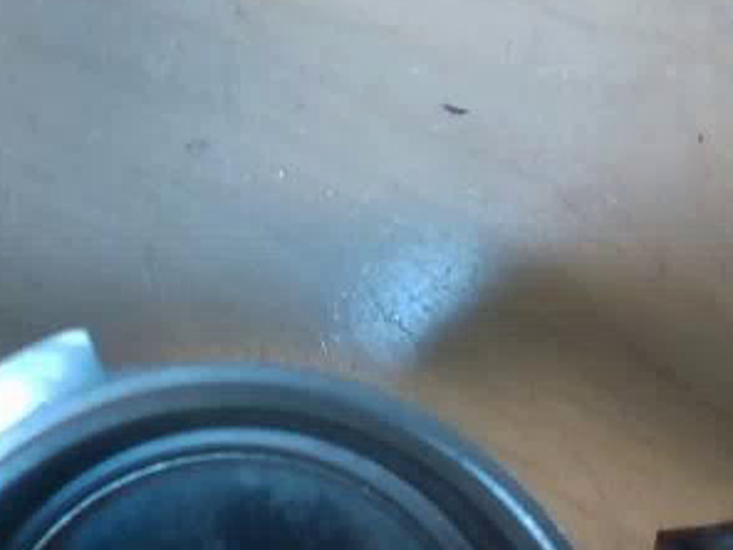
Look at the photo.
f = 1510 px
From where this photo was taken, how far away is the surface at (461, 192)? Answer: Close to 27.0cm.
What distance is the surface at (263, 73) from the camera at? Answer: Somewhere near 27.6cm.
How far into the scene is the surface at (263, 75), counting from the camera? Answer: Roughly 27.6cm from the viewpoint.
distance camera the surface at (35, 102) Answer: About 28.4cm.
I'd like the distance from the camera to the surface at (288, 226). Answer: Around 27.5cm.
